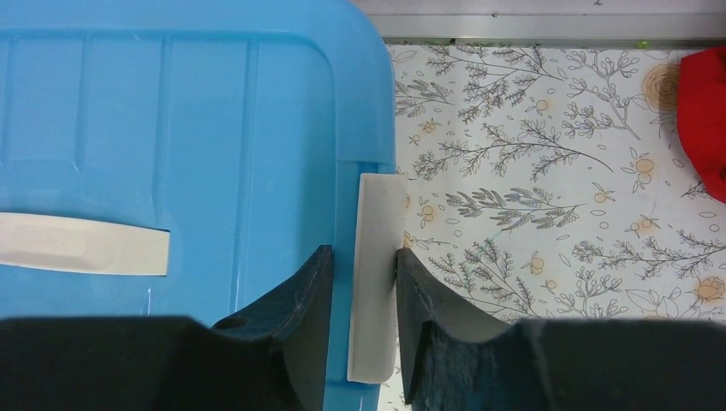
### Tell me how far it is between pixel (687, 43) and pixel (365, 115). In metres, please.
0.309m

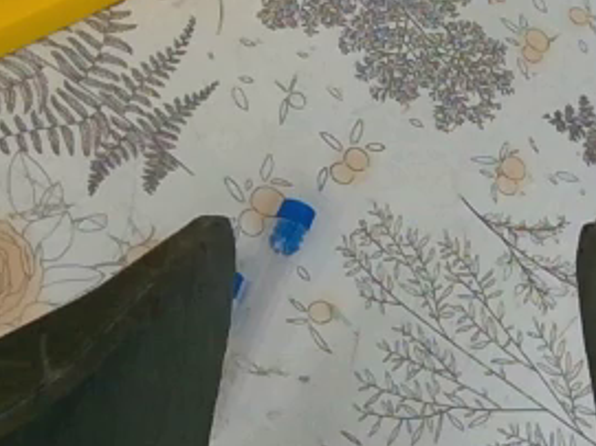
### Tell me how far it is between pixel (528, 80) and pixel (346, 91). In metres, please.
0.076m

